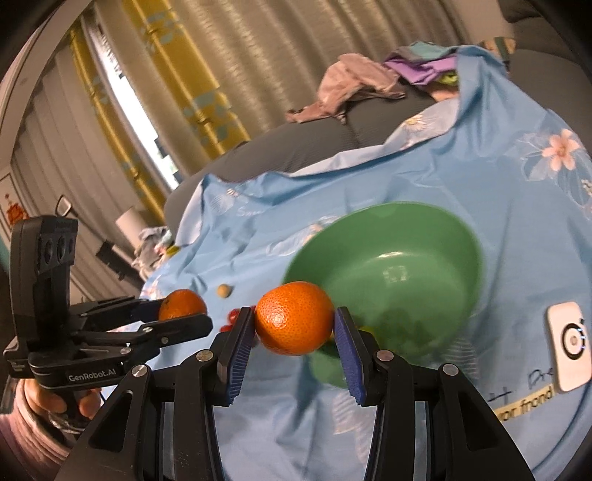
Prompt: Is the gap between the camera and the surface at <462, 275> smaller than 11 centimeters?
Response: no

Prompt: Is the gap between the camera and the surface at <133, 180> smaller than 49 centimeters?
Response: no

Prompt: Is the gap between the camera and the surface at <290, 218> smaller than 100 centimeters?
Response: yes

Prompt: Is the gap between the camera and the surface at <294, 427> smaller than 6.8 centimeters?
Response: no

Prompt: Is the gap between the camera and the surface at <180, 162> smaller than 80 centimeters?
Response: no

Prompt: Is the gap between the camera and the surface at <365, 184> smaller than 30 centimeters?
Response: no

